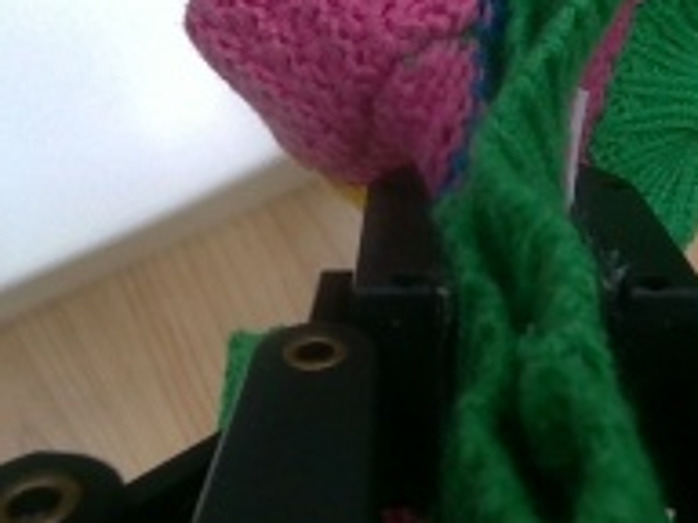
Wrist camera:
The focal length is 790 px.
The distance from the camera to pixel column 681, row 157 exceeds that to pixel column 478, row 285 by 35 millimeters.
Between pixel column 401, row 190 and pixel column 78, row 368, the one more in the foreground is pixel column 401, row 190.
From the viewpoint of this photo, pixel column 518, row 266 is 81 millimeters away.
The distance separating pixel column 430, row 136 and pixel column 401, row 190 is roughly 8 millimeters.
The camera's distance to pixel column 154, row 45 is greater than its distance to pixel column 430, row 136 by 229 millimeters.
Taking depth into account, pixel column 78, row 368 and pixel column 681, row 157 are 237 millimeters apart.
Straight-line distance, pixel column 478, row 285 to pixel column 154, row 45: 277 millimeters.
